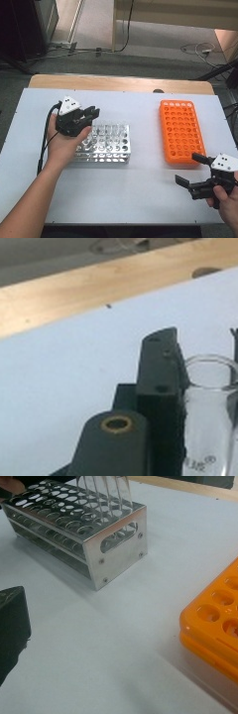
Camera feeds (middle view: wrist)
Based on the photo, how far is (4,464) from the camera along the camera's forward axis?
0.796 ft

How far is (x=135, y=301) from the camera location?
14.71 inches

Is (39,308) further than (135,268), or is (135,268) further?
(135,268)

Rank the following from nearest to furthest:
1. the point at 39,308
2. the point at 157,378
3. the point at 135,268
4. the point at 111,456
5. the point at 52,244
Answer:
the point at 111,456
the point at 157,378
the point at 39,308
the point at 135,268
the point at 52,244

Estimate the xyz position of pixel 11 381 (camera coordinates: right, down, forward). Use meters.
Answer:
(-0.074, 0.017, 0.293)

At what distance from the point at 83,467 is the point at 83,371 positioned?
23.9 cm

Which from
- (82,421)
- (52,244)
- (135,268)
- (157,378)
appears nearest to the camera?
(157,378)

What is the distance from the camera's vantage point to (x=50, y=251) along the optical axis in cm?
184.1

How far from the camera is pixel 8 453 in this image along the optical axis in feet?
0.81

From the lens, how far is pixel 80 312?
0.39 m

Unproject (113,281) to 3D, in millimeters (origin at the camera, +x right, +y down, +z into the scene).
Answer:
(-5, -82, 437)

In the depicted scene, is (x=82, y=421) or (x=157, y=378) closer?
(x=157, y=378)

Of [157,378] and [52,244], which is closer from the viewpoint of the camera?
[157,378]

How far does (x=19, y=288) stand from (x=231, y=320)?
21.4 centimetres

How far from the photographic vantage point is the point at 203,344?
12.98 inches

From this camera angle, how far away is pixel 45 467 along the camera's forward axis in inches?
9.47

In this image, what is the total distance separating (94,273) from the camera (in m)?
0.45

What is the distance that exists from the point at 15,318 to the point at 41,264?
1.44 meters

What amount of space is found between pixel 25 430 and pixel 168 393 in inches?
7.74

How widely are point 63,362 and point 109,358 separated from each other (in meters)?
0.04

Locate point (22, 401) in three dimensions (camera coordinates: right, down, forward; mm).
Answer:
(-64, 30, 280)

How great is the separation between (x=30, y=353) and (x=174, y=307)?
137mm

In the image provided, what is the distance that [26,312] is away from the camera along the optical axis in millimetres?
388
